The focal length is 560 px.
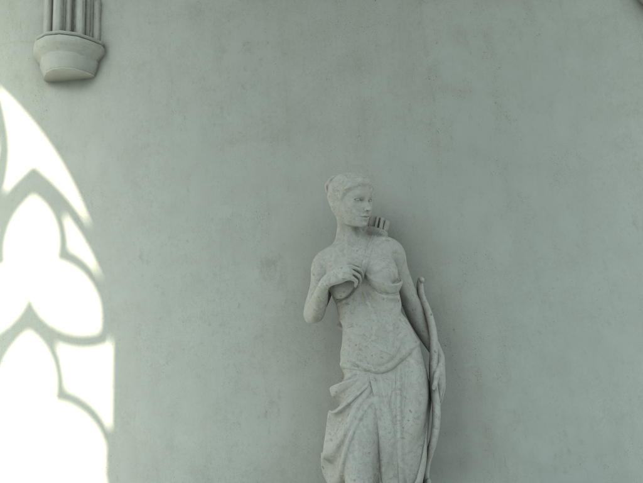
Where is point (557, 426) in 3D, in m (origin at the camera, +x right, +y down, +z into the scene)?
(1.54, 1.21, 3.65)

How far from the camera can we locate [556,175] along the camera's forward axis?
3917 millimetres

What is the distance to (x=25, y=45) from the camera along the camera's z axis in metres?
4.51

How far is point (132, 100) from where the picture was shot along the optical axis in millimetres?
4338

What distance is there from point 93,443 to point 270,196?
2155 millimetres

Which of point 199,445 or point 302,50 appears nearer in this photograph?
point 199,445

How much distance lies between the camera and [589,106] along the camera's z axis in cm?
397

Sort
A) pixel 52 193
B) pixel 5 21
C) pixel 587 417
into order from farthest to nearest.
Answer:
pixel 5 21 → pixel 52 193 → pixel 587 417

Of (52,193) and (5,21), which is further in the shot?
(5,21)

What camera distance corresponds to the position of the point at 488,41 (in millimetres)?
4126

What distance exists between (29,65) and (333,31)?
8.06 ft

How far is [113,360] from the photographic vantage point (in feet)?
13.2

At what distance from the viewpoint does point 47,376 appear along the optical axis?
13.3 feet

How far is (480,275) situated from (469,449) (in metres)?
1.15

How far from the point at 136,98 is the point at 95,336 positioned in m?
1.84

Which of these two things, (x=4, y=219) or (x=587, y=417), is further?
(x=4, y=219)

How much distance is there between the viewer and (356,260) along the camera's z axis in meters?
3.44

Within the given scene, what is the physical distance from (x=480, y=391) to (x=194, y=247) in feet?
7.38

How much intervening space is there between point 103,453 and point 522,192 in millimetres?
3469

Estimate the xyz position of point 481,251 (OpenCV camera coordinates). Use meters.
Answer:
(1.12, 0.07, 3.88)

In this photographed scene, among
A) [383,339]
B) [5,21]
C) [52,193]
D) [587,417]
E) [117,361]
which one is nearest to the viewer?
[383,339]

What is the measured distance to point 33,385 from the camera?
4041 mm

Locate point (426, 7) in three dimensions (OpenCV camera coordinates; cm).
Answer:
(80, -177, 422)
